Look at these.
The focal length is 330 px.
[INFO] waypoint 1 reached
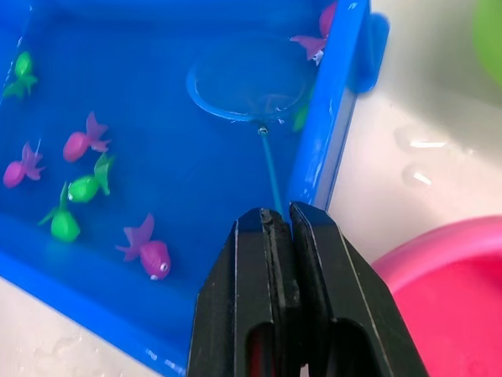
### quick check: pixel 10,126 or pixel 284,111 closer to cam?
pixel 284,111

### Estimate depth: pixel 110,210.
8.3 inches

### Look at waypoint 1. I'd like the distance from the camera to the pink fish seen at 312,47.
7.5 inches

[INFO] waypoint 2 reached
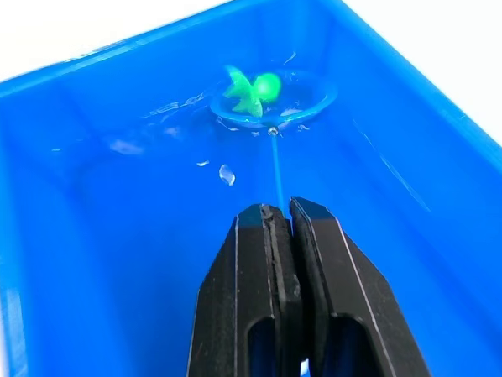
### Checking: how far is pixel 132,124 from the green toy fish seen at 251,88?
2.9 inches

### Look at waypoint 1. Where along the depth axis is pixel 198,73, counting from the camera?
7.9 inches

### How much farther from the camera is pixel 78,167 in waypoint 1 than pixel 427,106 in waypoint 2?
3.7 inches

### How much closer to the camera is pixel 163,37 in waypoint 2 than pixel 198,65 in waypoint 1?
1.2 inches

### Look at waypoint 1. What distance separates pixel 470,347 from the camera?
5.8 inches

